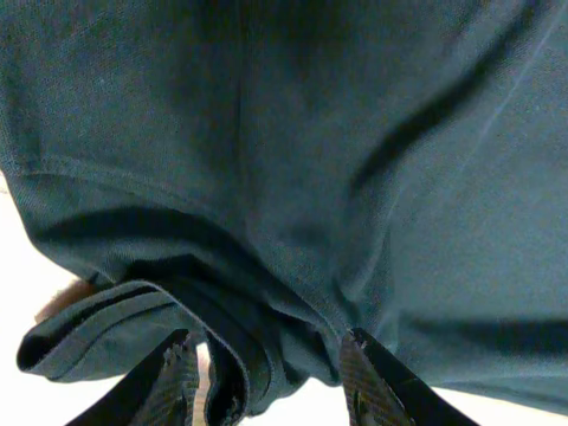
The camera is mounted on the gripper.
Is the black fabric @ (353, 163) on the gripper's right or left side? For alignment with the black fabric @ (353, 163), the direction of travel is right.
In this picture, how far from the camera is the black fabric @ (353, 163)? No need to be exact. Seen from the camera, the black fabric @ (353, 163) lies at a depth of 7 inches.
